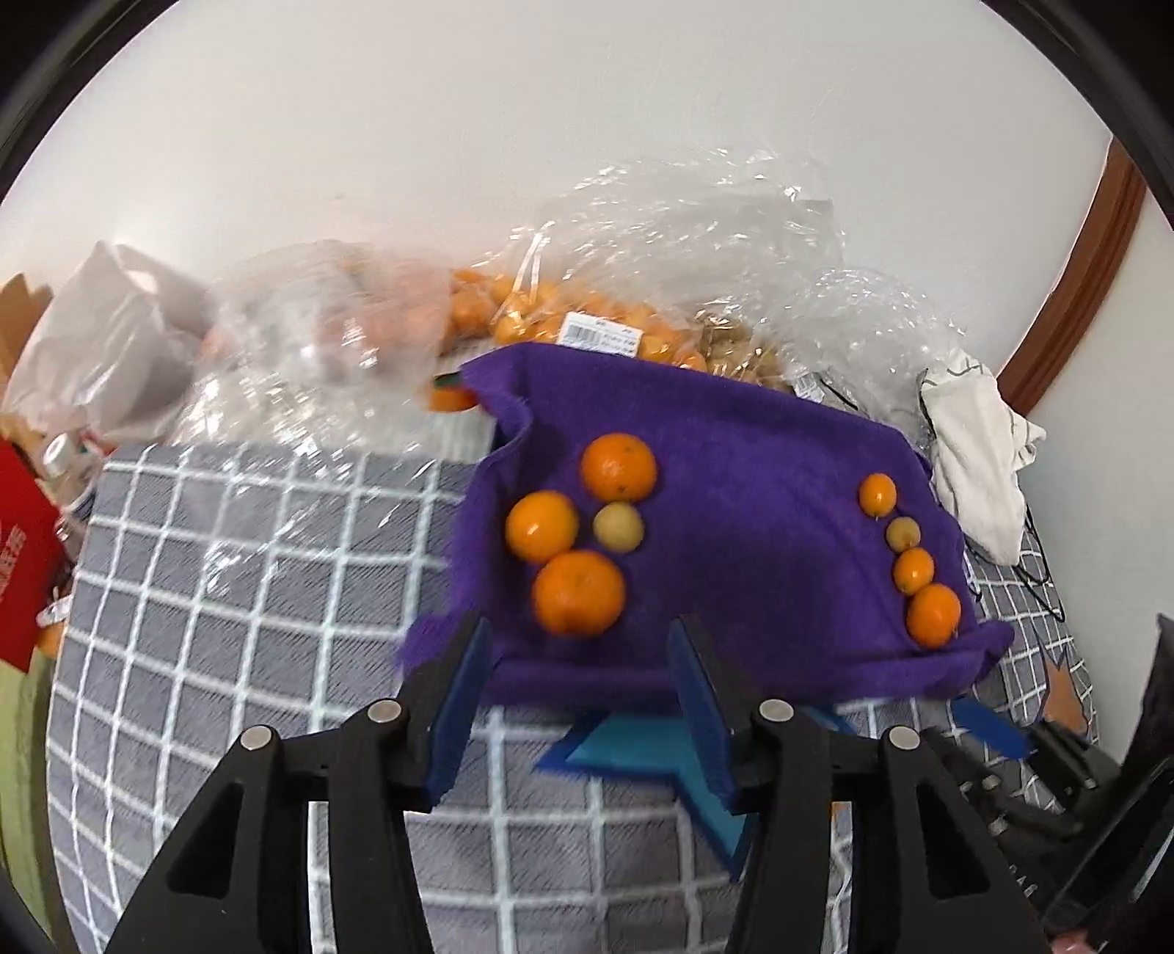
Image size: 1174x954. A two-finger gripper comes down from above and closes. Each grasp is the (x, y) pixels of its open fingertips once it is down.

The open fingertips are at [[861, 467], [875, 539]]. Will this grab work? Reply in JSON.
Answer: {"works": true}

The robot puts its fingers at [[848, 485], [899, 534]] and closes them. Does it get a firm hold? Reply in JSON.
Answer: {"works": false, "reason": "blocked"}

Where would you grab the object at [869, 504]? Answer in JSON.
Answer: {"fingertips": [[843, 501], [897, 504]]}

